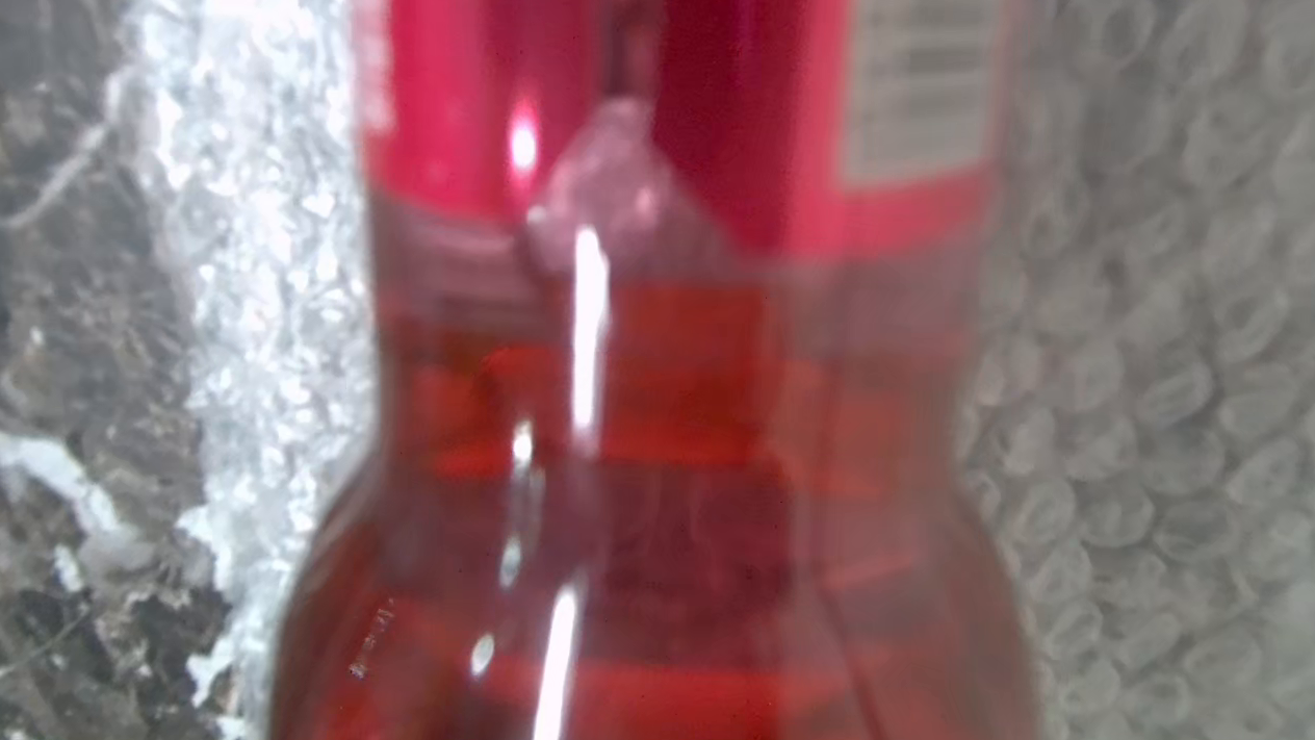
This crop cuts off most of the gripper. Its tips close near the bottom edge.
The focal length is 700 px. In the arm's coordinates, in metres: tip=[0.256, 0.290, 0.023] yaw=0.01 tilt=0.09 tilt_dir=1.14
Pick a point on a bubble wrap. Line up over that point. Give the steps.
Bubble wrap: pixel (1307, 455)
Spot straight below the gripper: (643, 636)
Gap right in the image ≈ 0.090 m
Gap up in the image ≈ 0.030 m
Image right, in the arm's axes = (cos(yaw), sin(yaw)) = (cos(0.01), sin(0.01)) = (1.000, 0.010)
Image up, in the arm's axes = (-sin(yaw), cos(yaw)) = (-0.010, 1.000)
Move = gap right * image right + gap up * image up = 0.090 * (1.000, 0.010) + 0.030 * (-0.010, 1.000) = (0.090, 0.031) m
New position = tip + move = (0.256, 0.290) + (0.090, 0.031) = (0.346, 0.321) m
Length of the move = sqrt(0.090^2 + 0.031^2) = 0.095 m
Lined up before moving (within 0.02 m)? 0.095 >= 0.02, so no
